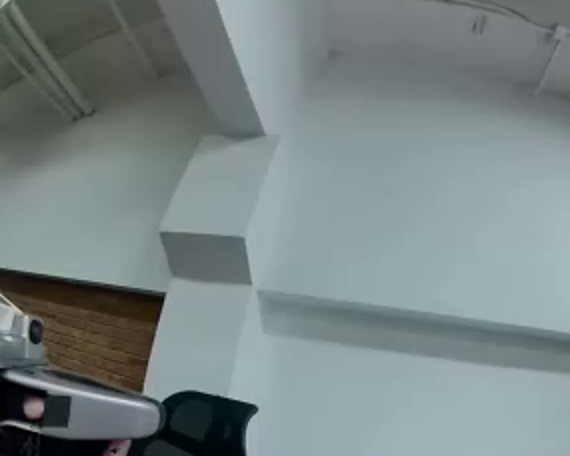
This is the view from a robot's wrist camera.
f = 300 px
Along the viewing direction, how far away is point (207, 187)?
136.7 centimeters
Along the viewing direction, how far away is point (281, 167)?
143.5 centimeters
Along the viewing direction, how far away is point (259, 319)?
127.3 centimeters
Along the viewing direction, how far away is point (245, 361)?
115.9 centimeters
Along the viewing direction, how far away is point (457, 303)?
99.7 centimeters
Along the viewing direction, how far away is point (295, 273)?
124.4 centimeters
